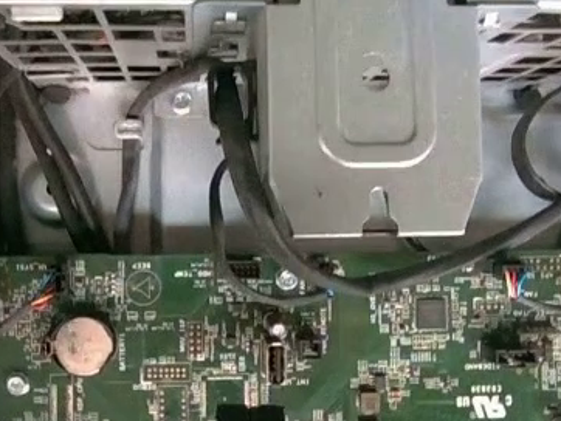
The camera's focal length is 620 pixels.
point x=307, y=192/point x=547, y=362 farther from lens: point x=547, y=362
camera-to-point x=394, y=121 distance: 0.140 m
point x=172, y=381 distance from viewpoint: 0.214 m
lens-to-point x=47, y=189 distance: 0.221 m
point x=33, y=17 z-depth: 0.134 m
